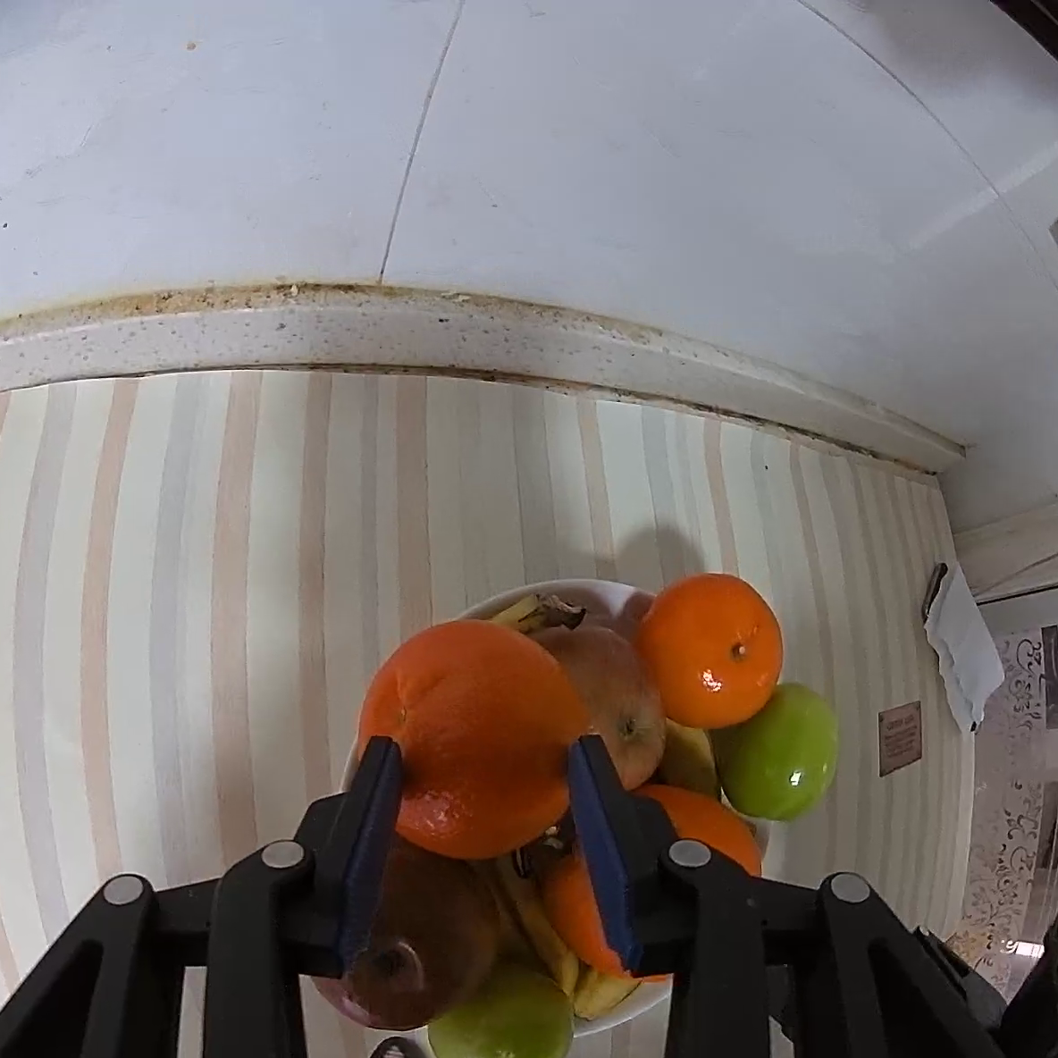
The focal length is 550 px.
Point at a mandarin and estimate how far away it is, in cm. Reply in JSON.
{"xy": [482, 716], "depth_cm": 12.1}
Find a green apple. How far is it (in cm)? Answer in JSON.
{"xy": [780, 756], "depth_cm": 19.6}
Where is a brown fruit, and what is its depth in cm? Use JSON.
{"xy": [601, 663], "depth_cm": 17.5}
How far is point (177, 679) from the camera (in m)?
0.202
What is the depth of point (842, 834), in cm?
29.4
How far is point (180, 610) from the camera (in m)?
0.207
